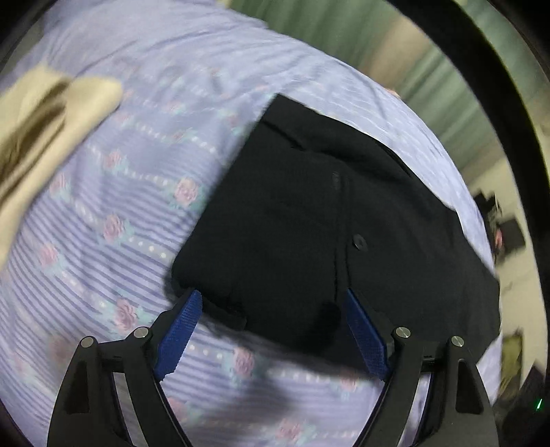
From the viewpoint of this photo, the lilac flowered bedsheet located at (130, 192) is 13.5 cm away.
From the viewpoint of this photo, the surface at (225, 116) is 20.2 cm away.
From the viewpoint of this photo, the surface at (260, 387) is 11.2 cm away.
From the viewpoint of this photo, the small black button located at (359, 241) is 16.1 cm away.
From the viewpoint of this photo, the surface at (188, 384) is 9.8 cm away.
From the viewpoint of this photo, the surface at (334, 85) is 37.1 cm away.
